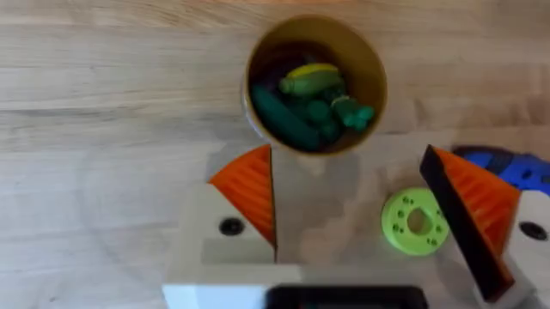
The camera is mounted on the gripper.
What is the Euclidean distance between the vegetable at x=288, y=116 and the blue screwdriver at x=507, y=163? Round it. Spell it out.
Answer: Twenty-nine centimetres
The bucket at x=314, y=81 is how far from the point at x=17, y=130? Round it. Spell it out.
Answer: Thirty-one centimetres
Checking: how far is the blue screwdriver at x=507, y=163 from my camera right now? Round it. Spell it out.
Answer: Thirty-eight centimetres
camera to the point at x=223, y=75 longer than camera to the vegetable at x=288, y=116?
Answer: Yes
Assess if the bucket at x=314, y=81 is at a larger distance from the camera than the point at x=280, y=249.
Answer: No
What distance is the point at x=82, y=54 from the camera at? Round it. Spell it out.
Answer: Thirty-three centimetres
